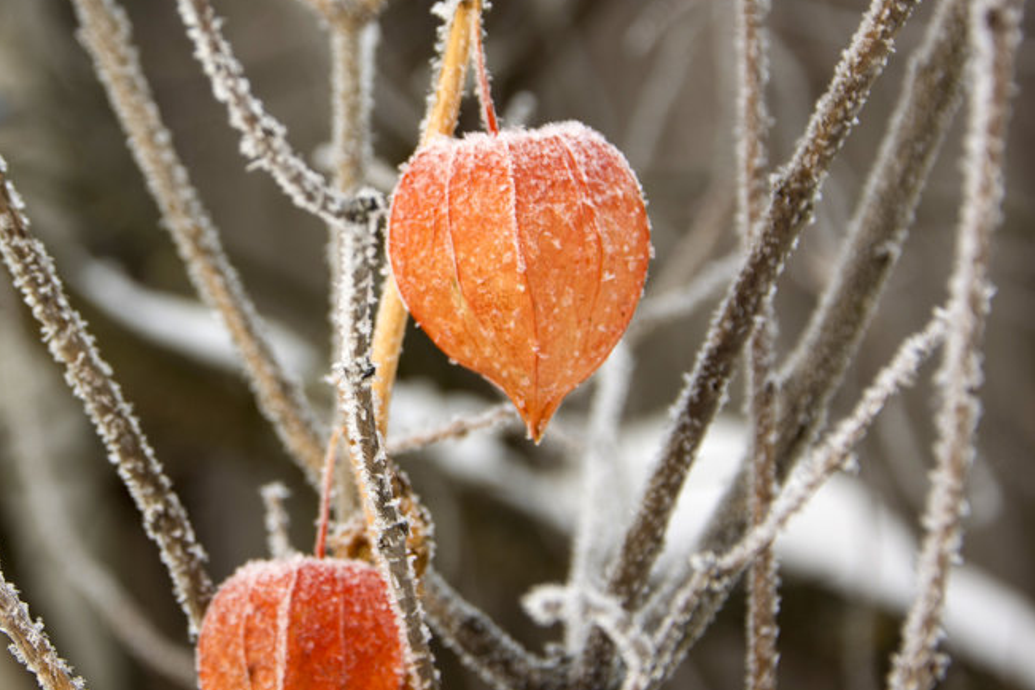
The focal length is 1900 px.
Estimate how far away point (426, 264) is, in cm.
32.8
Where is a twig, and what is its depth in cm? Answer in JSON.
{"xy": [134, 78], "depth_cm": 39.8}
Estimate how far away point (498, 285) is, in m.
0.33
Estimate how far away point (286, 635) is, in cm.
33.3
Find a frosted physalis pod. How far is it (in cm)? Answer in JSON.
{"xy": [520, 253], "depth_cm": 32.4}
